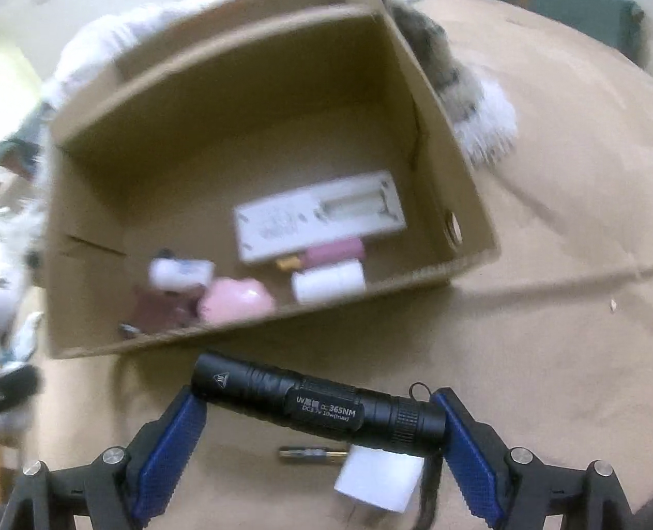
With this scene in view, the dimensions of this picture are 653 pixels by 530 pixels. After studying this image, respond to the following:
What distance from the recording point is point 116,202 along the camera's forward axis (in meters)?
0.283

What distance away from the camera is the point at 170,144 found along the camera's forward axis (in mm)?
265

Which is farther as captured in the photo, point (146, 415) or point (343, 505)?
point (146, 415)

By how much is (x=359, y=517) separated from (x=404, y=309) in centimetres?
14.5

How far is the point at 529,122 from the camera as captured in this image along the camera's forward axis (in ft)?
1.013

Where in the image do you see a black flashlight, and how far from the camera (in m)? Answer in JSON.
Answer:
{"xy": [317, 403], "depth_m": 0.094}

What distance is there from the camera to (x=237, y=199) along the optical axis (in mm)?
278

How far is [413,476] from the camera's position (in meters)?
0.141

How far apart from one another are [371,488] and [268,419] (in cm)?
9.3

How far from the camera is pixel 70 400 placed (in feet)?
0.774

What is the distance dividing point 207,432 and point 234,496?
5.2 cm

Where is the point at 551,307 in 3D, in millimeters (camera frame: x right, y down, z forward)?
(169, 26, 193)

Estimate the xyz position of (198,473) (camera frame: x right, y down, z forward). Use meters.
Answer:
(-0.093, 0.148, 0.179)

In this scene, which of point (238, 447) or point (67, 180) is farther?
point (67, 180)

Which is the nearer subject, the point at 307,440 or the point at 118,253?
the point at 307,440

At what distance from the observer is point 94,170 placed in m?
0.247

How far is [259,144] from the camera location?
0.944 feet

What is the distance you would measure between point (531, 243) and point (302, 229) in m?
0.188

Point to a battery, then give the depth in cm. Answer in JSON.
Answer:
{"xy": [310, 455], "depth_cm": 17.7}
